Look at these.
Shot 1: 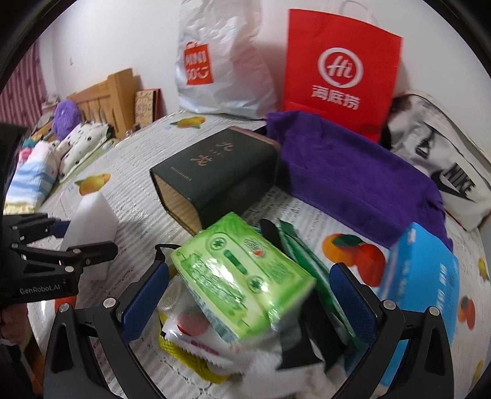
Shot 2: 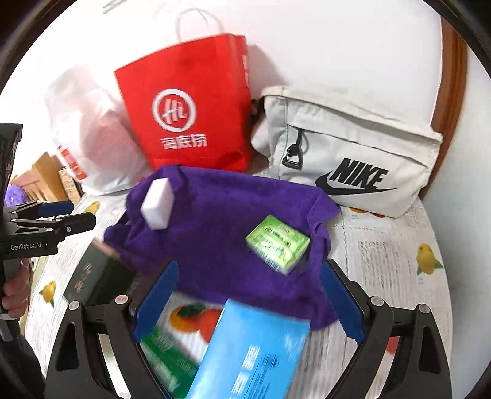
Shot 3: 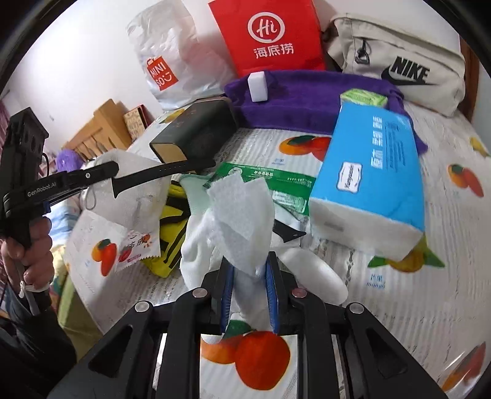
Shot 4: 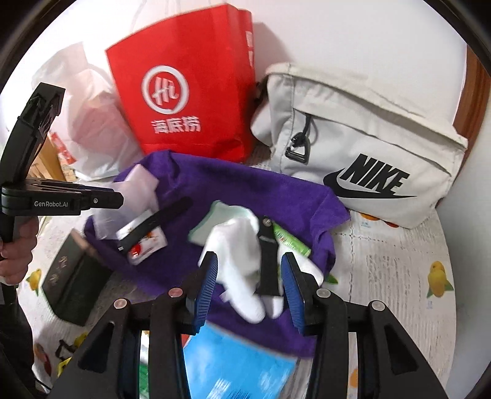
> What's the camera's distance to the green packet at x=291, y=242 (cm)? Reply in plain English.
Maybe 20.0 centimeters.
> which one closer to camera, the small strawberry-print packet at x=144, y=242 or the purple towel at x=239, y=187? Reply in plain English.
The small strawberry-print packet is closer to the camera.
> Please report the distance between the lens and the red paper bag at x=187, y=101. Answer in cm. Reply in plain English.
It's about 23.8 centimeters away.
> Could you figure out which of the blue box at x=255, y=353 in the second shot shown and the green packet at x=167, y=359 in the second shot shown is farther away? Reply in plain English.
It would be the green packet.
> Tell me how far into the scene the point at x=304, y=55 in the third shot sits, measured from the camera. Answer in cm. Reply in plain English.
About 31.1 centimeters.
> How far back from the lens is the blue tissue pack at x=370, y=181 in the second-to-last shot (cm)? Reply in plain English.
Estimated at 10.9 centimeters.
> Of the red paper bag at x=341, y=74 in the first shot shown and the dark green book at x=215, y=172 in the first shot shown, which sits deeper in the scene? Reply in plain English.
The red paper bag is the more distant one.
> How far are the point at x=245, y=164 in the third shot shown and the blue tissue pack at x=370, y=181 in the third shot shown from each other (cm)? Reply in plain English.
Somewhere around 16.5 centimeters.
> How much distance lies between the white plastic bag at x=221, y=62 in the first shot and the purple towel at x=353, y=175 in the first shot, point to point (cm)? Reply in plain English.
About 31.0 centimeters apart.
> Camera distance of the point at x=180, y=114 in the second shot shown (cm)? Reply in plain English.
The point at x=180, y=114 in the second shot shown sits about 28.1 centimeters away.
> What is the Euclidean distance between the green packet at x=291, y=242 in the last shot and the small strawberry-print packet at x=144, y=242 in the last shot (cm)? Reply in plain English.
I get 19.1 centimeters.
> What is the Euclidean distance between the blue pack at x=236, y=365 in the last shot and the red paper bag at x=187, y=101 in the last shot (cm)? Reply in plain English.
~31.7 centimeters
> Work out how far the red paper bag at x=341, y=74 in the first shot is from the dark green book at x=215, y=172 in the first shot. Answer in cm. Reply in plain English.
Close to 31.8 centimeters.
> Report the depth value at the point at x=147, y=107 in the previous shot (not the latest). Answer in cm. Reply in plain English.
70.3 centimeters, roughly.
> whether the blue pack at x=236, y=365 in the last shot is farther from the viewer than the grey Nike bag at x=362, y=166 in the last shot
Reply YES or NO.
NO
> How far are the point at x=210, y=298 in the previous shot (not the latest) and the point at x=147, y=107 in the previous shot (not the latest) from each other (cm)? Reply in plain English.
My estimate is 93.6 centimeters.
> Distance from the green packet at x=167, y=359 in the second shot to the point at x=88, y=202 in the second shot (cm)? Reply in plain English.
~45.4 centimeters
